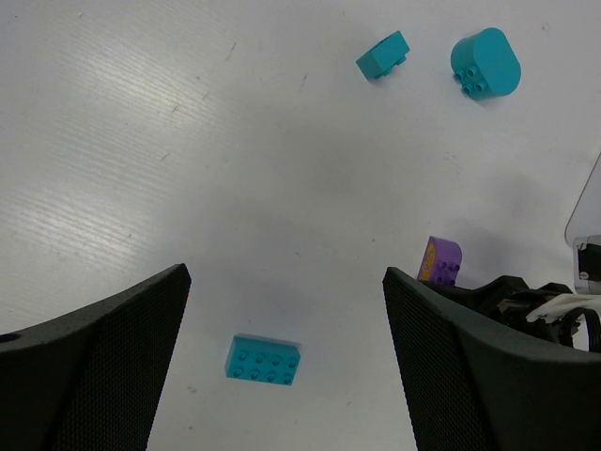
A person stands across from the camera looking straight at it. To that person, is the small teal brick near (382, 55) on the right or left side of the long teal brick near (264, 359)?
left
Suppose the long teal brick near (264, 359) got nudged directly away from the small teal brick near (382, 55). Would it move to the left or right in the image?
left
